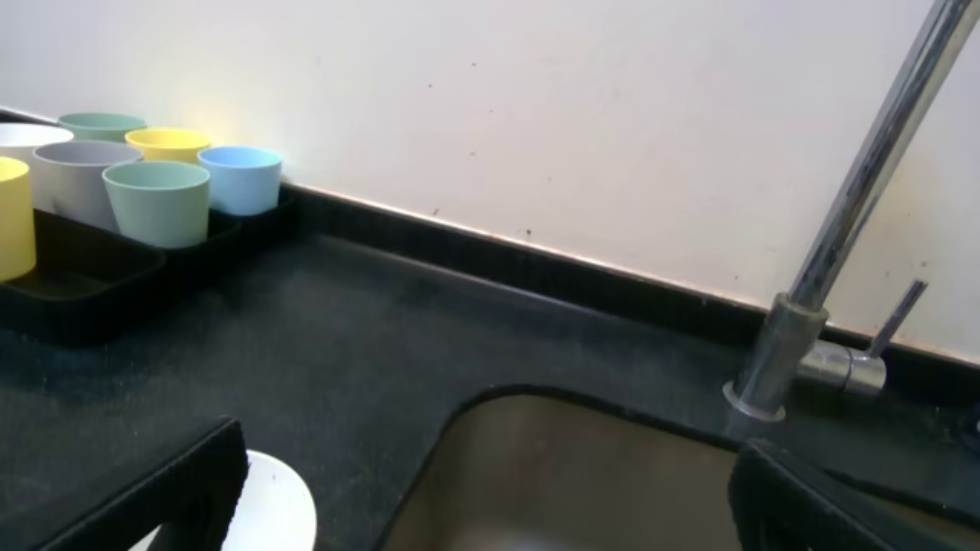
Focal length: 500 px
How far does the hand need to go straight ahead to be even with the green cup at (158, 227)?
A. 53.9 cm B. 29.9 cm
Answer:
B
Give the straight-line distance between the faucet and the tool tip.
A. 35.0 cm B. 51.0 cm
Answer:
A
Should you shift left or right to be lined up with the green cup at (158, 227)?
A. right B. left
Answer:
B
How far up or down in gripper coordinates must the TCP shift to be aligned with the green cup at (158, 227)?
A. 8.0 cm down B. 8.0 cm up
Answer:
A
